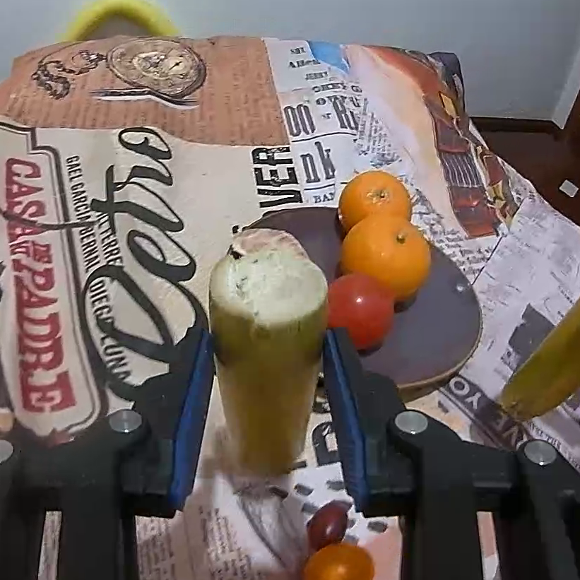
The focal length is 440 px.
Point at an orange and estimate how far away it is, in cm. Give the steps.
Position in the image: (385, 249)
Opposite edges: (349, 232), (427, 274)
Size in pixels = √((427 - 349)² + (274 - 232)²) = 89 px
Physical size ≈ 6.3 cm
Distance = focal length · physical size / size in pixels = 440 · 6.3 / 89 = 31.1 cm
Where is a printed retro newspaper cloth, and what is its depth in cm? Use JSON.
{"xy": [51, 281], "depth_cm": 29.4}
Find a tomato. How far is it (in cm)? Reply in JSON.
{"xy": [362, 307], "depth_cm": 25.4}
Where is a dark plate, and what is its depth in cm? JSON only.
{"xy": [432, 335], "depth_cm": 28.5}
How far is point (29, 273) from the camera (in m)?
0.282
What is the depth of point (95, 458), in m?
0.065
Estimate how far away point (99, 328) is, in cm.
26.2
